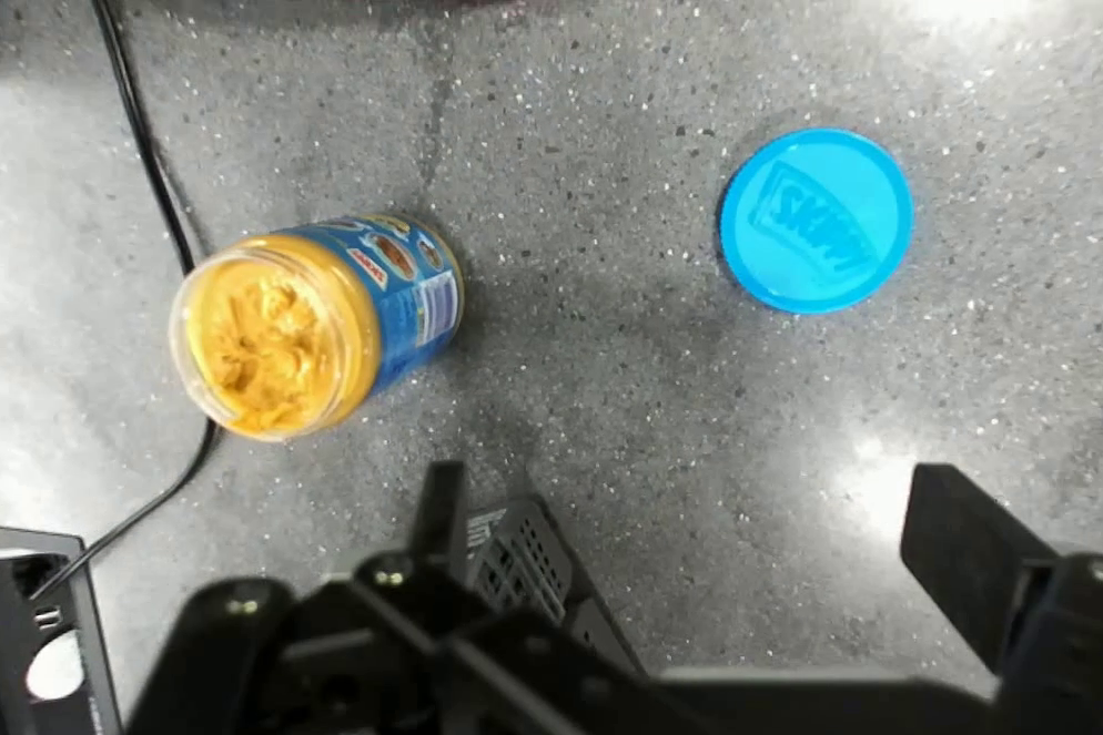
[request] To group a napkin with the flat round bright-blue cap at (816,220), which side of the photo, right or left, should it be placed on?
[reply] right
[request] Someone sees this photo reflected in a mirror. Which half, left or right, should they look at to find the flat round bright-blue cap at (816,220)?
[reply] left
